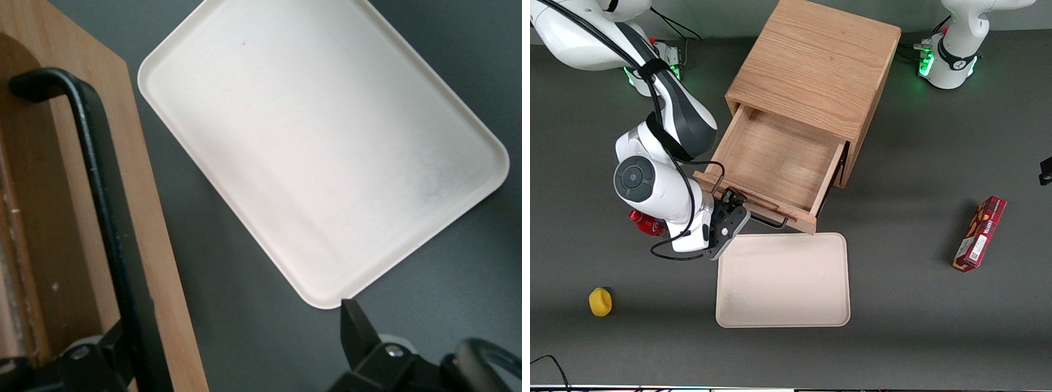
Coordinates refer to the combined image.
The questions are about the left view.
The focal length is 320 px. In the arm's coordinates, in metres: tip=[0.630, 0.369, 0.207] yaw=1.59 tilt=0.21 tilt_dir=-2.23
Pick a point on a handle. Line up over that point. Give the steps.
Handle: at (98, 188)
Where the gripper would land: (289, 241)
Offset right in the picture ≈ -0.039 m
Offset up in the picture ≈ 0.057 m
Picture right, in the arm's axes = (cos(yaw), sin(yaw)) = (cos(1.59), sin(1.59)) = (-0.019, 1.000)
Picture up, in the arm's axes = (-sin(yaw), cos(yaw)) = (-1.000, -0.019)
Move = offset right × picture right + offset up × picture up = -0.039 × (-0.019, 1.000) + 0.057 × (-1.000, -0.019) = (-0.056, -0.040) m
Target = tip + move = (0.630, 0.369) + (-0.056, -0.040) = (0.574, 0.329) m
Length of the move = √((-0.056)² + (-0.040)²) = 0.069 m
Lined up before the move (within 0.02 m)? 0.069 ≥ 0.02, so no
